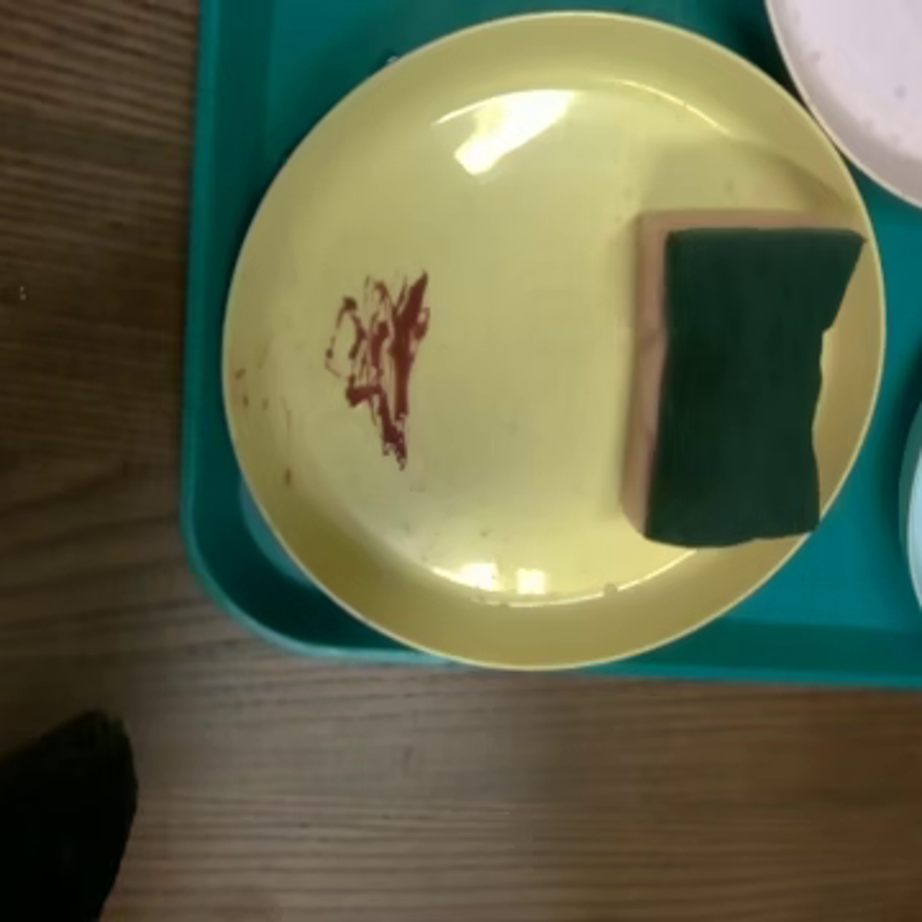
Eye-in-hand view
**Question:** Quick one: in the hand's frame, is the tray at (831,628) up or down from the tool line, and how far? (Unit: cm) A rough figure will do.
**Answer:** For the arm to point straight at the tray at (831,628), its up/down shift in gripper coordinates is 12 centimeters down.

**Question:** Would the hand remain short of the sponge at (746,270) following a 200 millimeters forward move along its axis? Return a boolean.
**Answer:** false

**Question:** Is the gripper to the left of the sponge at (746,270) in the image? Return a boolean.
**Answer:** true

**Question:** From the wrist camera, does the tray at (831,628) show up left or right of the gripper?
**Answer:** That's right.

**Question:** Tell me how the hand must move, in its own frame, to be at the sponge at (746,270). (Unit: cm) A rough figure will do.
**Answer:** Shift 6 centimeters right, 2 centimeters up and 14 centimeters forward.

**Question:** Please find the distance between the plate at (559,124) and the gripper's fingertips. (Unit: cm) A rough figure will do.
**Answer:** Roughly 18 centimeters.

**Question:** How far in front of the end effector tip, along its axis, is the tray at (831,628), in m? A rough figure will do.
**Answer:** Approx. 0.18 meters.

